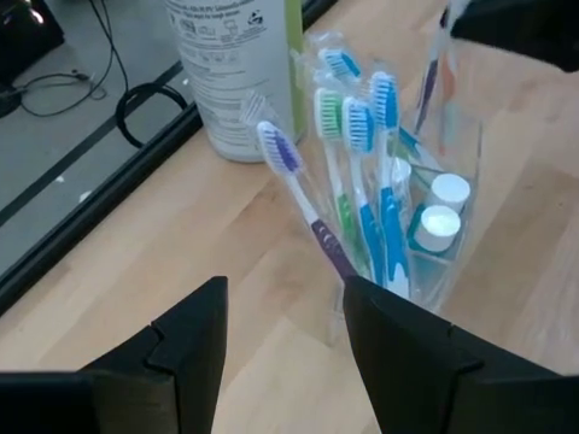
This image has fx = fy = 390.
is the white cap at x=439, y=228 thinner than 0.01 m across
a) No
b) Yes
Answer: a
Out of the toothbrush at x=281, y=152 and the white cap at x=439, y=228, which one is the farther away?
a) the toothbrush
b) the white cap
Answer: b
